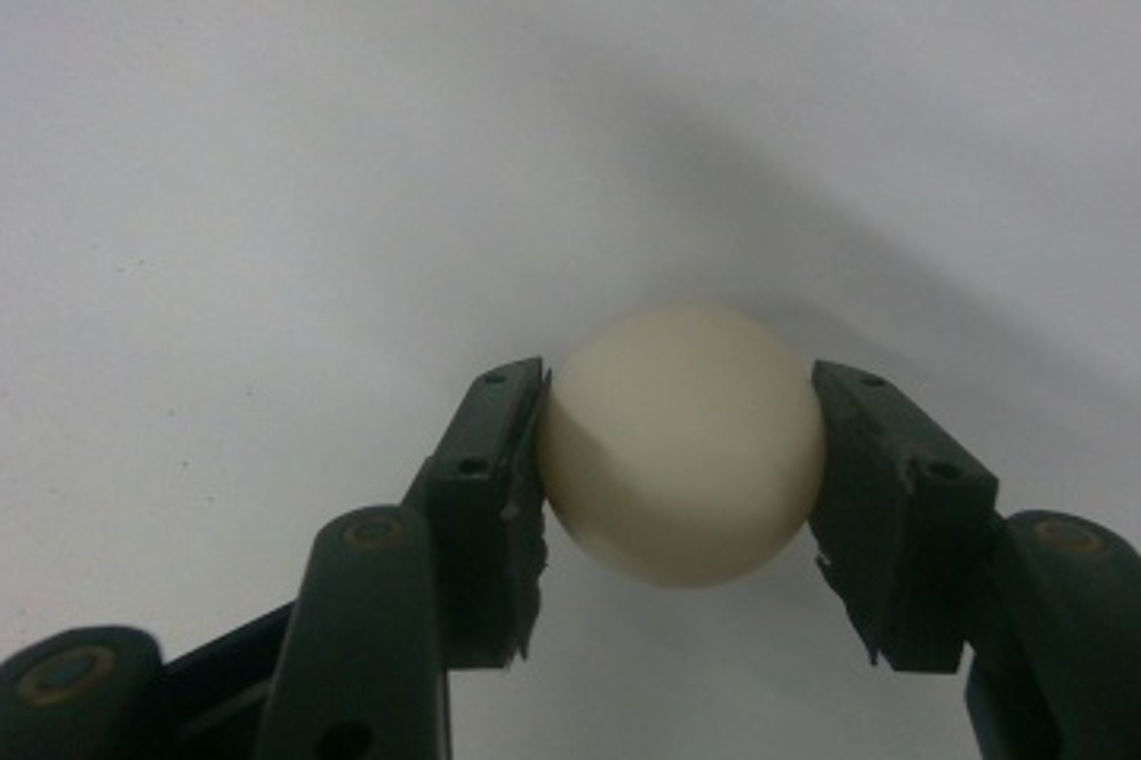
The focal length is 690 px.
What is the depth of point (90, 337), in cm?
13.7
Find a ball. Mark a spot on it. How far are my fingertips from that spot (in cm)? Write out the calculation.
Where the fingertips would meet: at (661, 419), depth ≈ 11.2 cm
Ball: at (679, 419), depth ≈ 7.5 cm
Forward = object depth - fingertip depth = 7.5 - 11.2 = -3.7 cm
Right of the fingertips ≈ -0.1 cm
Down from the fingertips ≈ -0.2 cm
Distance = sqrt(forward^2 + right^2 + down^2) = sqrt((-3.7)^2 + (-0.1)^2 + (-0.2)^2) = 3.7 cm
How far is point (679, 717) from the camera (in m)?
0.14
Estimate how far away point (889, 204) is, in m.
0.14
